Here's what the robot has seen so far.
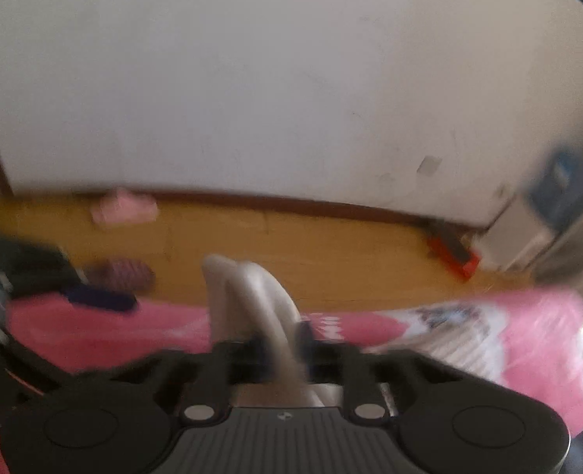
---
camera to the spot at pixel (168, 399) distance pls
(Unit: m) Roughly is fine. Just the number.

0.06

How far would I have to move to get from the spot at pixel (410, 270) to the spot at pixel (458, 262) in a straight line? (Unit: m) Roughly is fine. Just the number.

0.24

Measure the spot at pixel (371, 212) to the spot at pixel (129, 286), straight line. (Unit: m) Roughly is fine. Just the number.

0.95

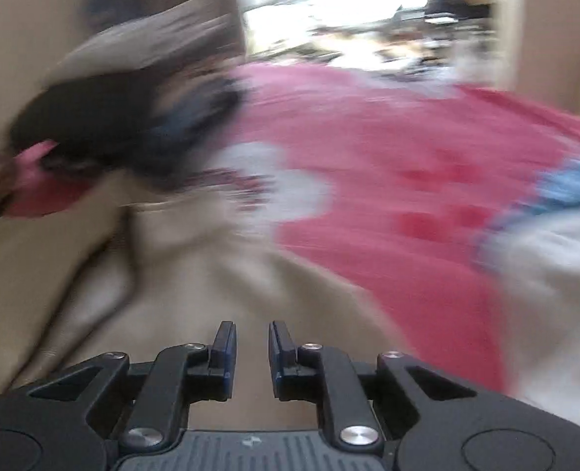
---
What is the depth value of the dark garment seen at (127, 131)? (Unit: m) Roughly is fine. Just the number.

0.34

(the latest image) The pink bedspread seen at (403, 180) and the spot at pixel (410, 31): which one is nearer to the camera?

pink bedspread seen at (403, 180)

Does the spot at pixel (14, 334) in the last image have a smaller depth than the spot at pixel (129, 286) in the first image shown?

yep

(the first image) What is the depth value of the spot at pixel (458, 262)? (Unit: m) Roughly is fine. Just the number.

1.11

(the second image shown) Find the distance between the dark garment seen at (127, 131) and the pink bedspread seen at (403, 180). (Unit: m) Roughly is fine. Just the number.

0.30

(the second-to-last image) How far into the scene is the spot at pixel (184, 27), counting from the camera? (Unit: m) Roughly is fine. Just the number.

0.57

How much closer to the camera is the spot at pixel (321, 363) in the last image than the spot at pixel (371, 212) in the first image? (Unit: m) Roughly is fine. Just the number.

1.10

